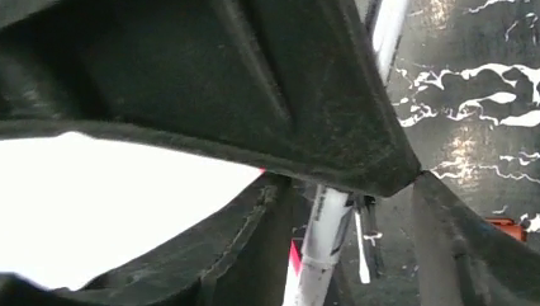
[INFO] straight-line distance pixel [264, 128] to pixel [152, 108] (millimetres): 24
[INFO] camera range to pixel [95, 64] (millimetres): 108
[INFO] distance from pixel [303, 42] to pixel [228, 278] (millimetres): 55
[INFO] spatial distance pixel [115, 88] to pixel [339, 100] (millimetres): 48
